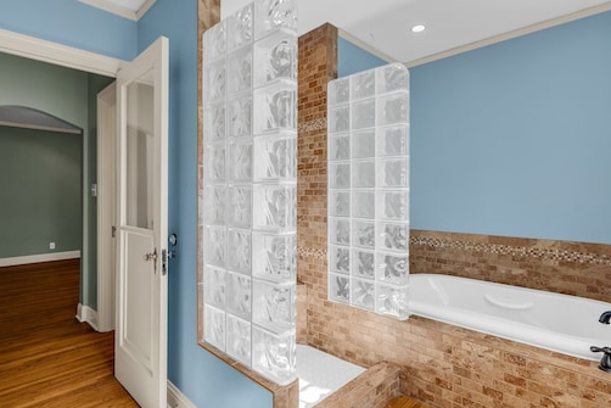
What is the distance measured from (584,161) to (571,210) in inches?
14.8

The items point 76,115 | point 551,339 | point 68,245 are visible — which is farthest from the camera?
point 68,245

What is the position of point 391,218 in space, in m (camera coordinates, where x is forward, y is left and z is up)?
(2.17, -0.55, -0.09)

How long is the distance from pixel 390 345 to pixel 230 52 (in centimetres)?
197

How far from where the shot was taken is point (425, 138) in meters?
3.50

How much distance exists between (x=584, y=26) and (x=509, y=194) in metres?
1.34

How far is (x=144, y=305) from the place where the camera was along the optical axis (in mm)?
2018

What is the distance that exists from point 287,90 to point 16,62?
2801 millimetres

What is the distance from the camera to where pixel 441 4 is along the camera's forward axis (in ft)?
8.12

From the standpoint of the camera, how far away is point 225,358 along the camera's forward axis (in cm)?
159

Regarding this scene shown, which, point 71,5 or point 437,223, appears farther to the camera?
point 437,223

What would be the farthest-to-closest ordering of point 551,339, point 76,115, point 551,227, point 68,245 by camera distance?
point 68,245 → point 76,115 → point 551,227 → point 551,339

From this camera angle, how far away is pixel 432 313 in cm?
215

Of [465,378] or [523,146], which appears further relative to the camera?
[523,146]

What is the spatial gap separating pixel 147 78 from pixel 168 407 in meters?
1.93

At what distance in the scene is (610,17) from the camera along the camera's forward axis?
242cm

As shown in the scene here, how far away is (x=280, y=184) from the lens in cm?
133

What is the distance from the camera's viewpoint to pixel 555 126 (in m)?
2.67

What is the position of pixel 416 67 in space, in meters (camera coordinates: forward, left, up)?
(3.55, -1.16, 1.41)

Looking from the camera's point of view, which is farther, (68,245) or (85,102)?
(68,245)

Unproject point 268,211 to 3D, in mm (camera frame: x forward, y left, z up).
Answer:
(1401, 148, -31)

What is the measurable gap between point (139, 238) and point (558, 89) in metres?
3.23

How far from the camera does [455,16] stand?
2.64 m
